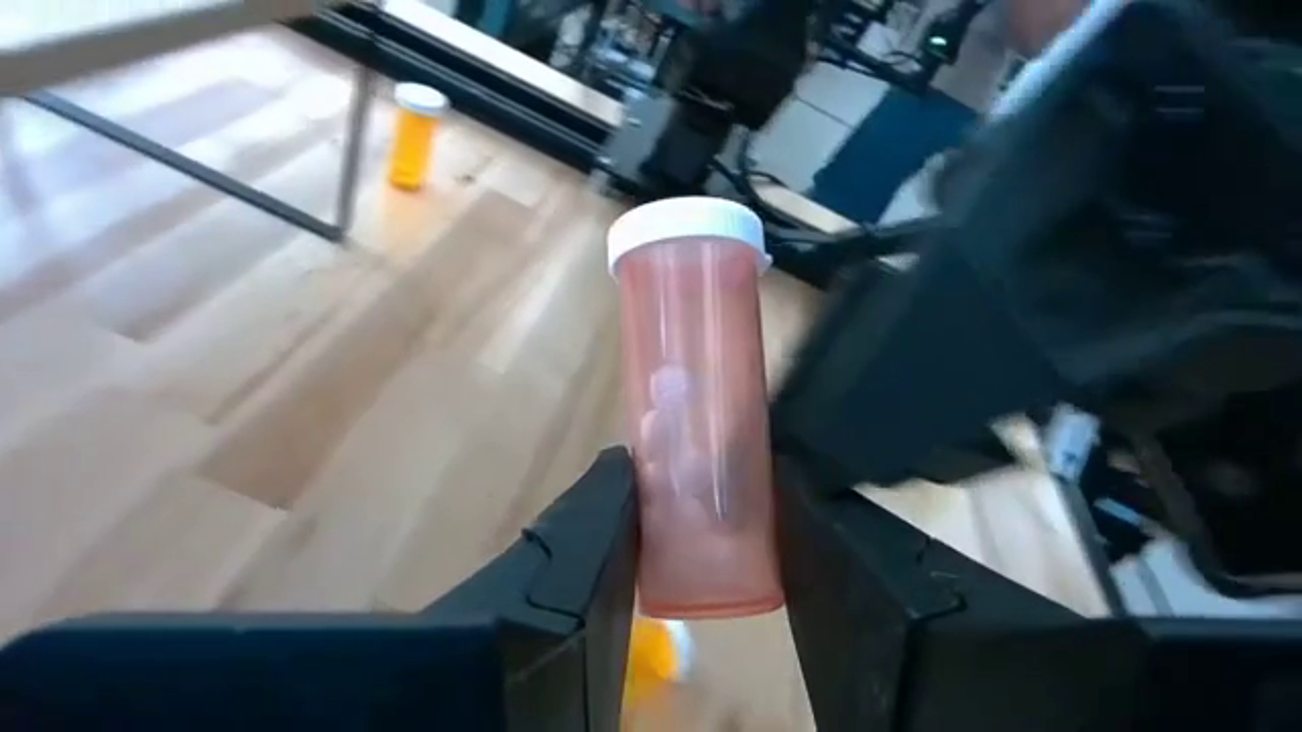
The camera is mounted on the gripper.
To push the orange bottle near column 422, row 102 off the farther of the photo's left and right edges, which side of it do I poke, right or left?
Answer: Left.
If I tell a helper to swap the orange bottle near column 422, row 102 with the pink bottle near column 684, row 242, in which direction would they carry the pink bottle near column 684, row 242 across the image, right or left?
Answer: Left.
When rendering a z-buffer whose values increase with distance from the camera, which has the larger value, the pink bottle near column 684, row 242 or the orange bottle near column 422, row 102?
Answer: The orange bottle.
